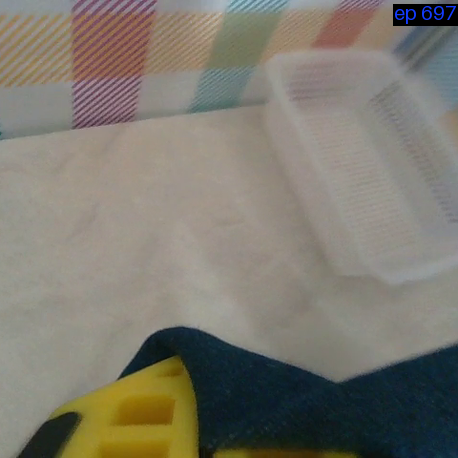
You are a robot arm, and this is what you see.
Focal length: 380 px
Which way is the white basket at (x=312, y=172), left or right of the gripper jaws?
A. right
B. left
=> A
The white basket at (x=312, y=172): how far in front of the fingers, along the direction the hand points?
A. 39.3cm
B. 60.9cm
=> A
